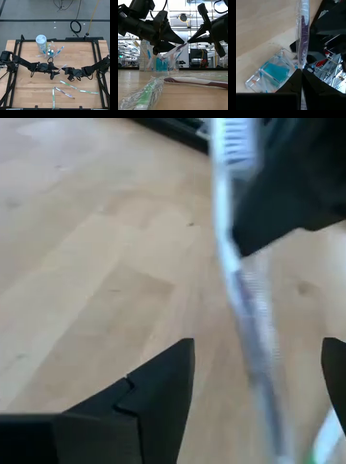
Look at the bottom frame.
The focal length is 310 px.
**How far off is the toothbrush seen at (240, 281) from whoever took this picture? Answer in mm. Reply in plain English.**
108 millimeters.

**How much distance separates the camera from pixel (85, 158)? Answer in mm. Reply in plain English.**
It's roughly 357 millimeters from the lens.

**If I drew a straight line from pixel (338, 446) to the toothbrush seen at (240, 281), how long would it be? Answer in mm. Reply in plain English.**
They're about 152 millimeters apart.

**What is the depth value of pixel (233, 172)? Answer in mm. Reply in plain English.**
115 millimeters.

